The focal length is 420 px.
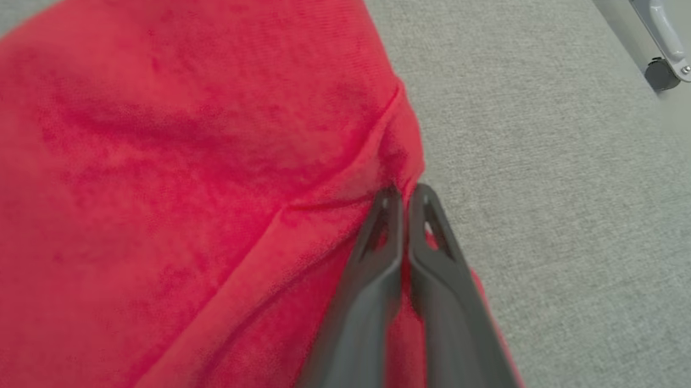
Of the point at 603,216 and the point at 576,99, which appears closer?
the point at 603,216

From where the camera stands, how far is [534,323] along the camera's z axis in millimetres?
152

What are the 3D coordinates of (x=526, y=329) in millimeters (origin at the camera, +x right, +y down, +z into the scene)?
(66, 50, 151)

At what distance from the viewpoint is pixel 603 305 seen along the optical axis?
0.158m

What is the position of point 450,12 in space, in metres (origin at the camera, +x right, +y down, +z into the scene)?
(0.055, -0.096, 0.210)

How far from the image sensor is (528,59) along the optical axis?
0.205 m

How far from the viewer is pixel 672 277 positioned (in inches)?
6.55

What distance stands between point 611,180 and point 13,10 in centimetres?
26.4

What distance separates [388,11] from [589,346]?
172mm

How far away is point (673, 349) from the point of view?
0.154 meters

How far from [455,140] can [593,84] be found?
9.4cm

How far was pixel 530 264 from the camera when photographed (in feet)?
0.527

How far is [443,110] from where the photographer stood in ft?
0.597

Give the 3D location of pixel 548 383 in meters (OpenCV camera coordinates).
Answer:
(0.071, 0.066, 0.144)

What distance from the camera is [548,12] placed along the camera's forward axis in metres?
0.226

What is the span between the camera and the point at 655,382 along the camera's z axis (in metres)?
0.149

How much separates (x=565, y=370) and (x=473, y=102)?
115mm

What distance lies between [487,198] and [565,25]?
0.431 feet

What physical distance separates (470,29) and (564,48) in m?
0.055
